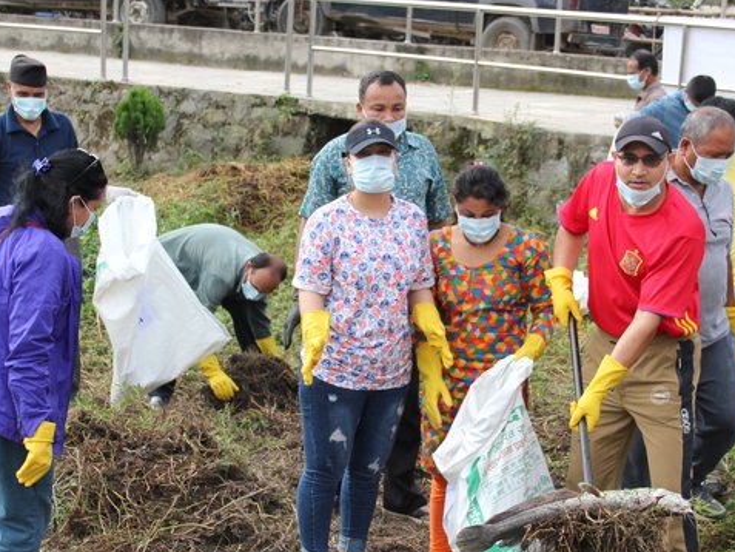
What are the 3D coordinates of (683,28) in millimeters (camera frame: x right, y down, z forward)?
(2434, -1906, 9616)

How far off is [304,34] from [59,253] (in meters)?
12.2

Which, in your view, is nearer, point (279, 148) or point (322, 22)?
point (279, 148)

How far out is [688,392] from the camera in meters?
4.02

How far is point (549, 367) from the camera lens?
7098mm

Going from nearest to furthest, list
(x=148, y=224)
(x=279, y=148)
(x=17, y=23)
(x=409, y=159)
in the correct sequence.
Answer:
1. (x=409, y=159)
2. (x=148, y=224)
3. (x=279, y=148)
4. (x=17, y=23)

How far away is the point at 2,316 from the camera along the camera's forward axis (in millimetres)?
3724

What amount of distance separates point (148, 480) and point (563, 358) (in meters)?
3.05

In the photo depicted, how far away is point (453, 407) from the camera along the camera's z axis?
4.39m

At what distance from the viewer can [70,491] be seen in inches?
202

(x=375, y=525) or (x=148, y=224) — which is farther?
(x=148, y=224)

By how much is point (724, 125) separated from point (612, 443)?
118 centimetres

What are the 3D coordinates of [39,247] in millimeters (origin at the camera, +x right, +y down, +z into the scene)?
(-954, -82, 3712)

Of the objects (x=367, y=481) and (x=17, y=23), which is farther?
(x=17, y=23)

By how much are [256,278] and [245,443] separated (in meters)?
0.79

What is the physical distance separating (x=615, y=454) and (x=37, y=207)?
2.02 metres

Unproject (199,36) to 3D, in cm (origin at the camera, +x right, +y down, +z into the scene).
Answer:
(-199, -285, 1515)

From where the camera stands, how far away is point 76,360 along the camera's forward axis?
3.95 meters

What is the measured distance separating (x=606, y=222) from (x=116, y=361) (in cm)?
282

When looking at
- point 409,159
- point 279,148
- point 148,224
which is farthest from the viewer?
point 279,148

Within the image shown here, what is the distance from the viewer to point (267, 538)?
4.79 m

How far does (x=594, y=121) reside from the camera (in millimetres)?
10698

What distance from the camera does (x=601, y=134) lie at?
9.67 meters
